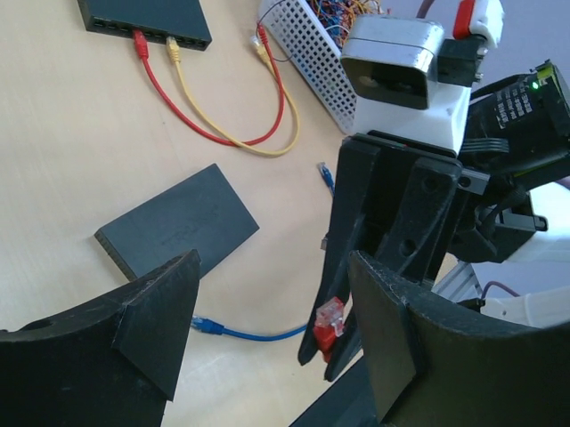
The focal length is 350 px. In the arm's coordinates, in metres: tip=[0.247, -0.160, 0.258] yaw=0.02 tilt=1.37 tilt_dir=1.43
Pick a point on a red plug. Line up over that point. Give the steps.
Red plug: at (141, 44)
Spot straight below the gripper: (120, 322)
Offset right in the image ≈ -0.041 m (measured in the arm's xy plane; from this camera angle, the point appears right of the landing spot)
Offset up in the image ≈ 0.318 m
Image right, in the arm's axes = (cos(yaw), sin(yaw)) = (cos(0.02), sin(0.02)) = (1.000, 0.020)
Image up, in the arm's axes = (-sin(yaw), cos(yaw)) = (-0.020, 1.000)
Move = offset right × image right + offset up × image up = -0.041 × (1.000, 0.020) + 0.318 × (-0.020, 1.000) = (-0.047, 0.317) m
Goal = tip + move = (0.247, -0.160) + (-0.047, 0.317) = (0.200, 0.157) m
Distance to move = √((-0.047)² + 0.317²) = 0.320 m
Lined up to begin with (within 0.02 m)? 0.320 ≥ 0.02, so no
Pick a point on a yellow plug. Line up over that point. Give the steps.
Yellow plug: at (173, 48)
Spot straight below the gripper: (120, 322)
Offset right in the image ≈ -0.004 m
Offset up in the image ≈ 0.337 m
Image right, in the arm's axes = (cos(yaw), sin(yaw)) = (cos(0.02), sin(0.02)) = (1.000, 0.020)
Image up, in the arm's axes = (-sin(yaw), cos(yaw)) = (-0.020, 1.000)
Move = offset right × image right + offset up × image up = -0.004 × (1.000, 0.020) + 0.337 × (-0.020, 1.000) = (-0.011, 0.337) m
Goal = tip + move = (0.247, -0.160) + (-0.011, 0.337) = (0.236, 0.177) m
Distance to move = √((-0.011)² + 0.337²) = 0.337 m
Lined up to begin with (within 0.02 m)? 0.337 ≥ 0.02, so no
